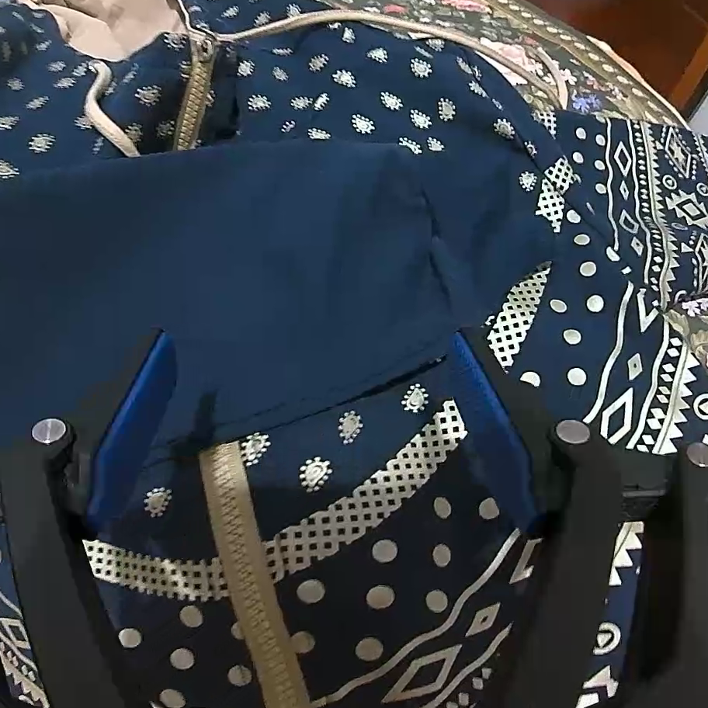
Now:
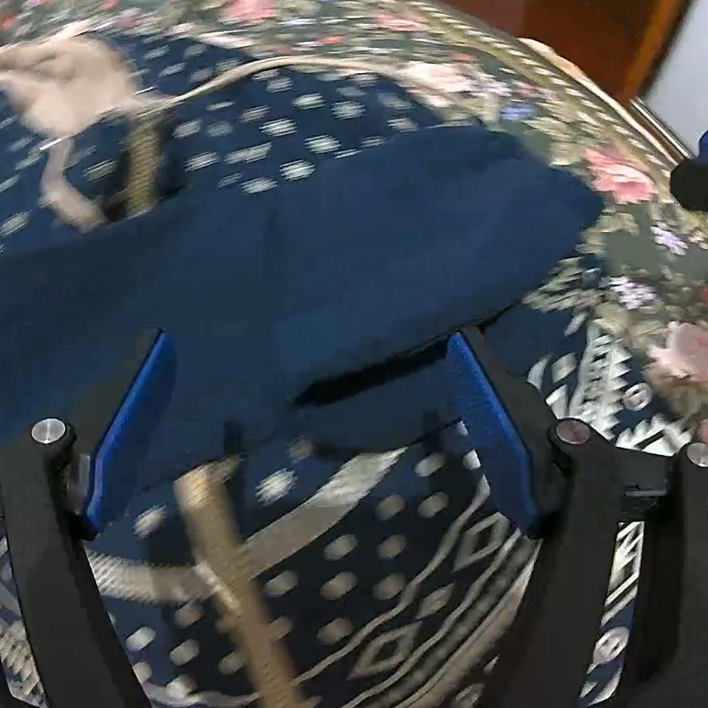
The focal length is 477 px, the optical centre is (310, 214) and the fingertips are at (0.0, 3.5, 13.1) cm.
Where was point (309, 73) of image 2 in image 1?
[378, 30]
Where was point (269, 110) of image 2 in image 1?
[333, 61]
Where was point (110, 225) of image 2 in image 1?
[146, 158]
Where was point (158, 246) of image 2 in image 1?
[194, 194]
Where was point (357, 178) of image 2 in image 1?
[425, 141]
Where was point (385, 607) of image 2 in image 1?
[429, 625]
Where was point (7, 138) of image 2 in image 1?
[46, 58]
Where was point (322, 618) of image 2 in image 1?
[355, 634]
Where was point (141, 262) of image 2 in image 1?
[173, 209]
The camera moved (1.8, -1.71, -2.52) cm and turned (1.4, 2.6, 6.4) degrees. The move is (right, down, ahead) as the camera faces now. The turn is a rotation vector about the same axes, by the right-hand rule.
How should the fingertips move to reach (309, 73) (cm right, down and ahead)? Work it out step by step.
In image 1: (378, 30)
Lens distortion: too large to triangulate
Depth by eye ≈ 29.7 cm
Right of the camera ≈ -0.1 cm
Down from the camera ≈ -9.1 cm
Offset = (right, down, depth) - fingertips = (-0.1, -9.1, 29.7) - (0.0, 3.5, 13.1) = (-0.1, -12.6, 16.6) cm
Is that point where the fingertips would close? no
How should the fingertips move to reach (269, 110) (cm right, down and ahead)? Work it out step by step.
In image 1: (333, 61)
Lens distortion: too large to triangulate
Depth by eye ≈ 28.7 cm
Right of the camera = (x - centre x) · depth / focal length = (269 - 310) · 28.7 / 477 = -2.5 cm
Down from the camera = (y - centre y) · depth / focal length = (110 - 214) · 28.7 / 477 = -6.3 cm
Offset = (right, down, depth) - fingertips = (-2.5, -6.3, 28.7) - (0.0, 3.5, 13.1) = (-2.5, -9.8, 15.6) cm
Is that point where the fingertips would close? no
